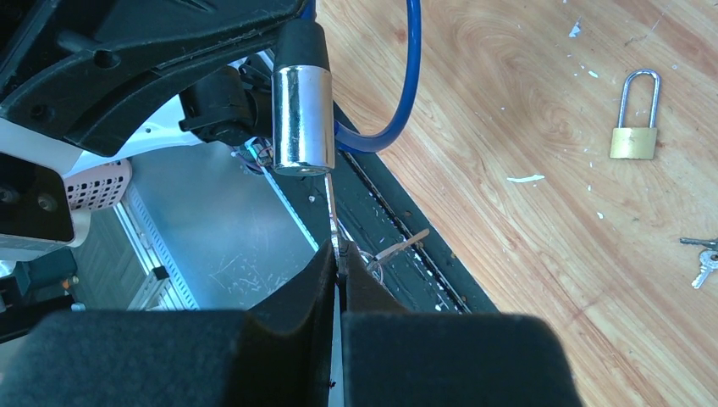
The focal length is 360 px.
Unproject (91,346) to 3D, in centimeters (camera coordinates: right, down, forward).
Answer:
(-2.3, 1.3, 3.2)

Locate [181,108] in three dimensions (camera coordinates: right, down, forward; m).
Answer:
(-0.193, -0.104, 0.403)

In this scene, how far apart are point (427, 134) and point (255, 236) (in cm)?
33.2

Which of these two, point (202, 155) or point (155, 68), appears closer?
point (155, 68)

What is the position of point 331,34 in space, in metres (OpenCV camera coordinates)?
(-0.031, -0.214, 0.465)

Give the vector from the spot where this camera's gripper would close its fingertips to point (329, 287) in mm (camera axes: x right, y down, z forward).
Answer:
(-1, 3, -53)

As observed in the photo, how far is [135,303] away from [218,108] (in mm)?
651

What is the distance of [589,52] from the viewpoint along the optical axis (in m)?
0.317

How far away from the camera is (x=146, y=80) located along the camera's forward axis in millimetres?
160

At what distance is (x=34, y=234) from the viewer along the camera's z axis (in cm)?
15.8

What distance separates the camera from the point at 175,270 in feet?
2.457

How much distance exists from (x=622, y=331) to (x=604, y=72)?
0.233 meters

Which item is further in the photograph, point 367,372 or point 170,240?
point 170,240

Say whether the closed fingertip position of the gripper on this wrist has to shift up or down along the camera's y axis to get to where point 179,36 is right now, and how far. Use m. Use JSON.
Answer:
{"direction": "up", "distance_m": 0.085}

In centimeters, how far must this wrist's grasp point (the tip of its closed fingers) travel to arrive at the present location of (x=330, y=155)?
3.8

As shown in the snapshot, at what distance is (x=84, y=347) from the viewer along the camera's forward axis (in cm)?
3.2

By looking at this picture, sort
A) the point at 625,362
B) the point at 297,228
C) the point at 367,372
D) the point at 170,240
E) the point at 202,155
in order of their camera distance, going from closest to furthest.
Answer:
the point at 367,372 < the point at 625,362 < the point at 297,228 < the point at 202,155 < the point at 170,240

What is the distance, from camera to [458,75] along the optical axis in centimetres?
38.3

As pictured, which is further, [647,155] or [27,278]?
[27,278]

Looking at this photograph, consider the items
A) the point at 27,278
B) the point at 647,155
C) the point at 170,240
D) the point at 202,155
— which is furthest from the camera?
the point at 27,278

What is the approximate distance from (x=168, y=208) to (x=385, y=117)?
1.714 ft

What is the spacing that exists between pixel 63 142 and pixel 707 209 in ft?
1.437

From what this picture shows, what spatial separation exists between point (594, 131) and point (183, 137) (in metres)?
0.422

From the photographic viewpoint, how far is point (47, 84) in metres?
0.134

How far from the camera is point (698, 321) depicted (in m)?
0.300

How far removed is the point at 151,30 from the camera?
5.67 inches

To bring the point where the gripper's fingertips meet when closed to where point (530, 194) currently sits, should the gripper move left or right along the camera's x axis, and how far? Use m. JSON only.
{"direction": "right", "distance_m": 0.179}
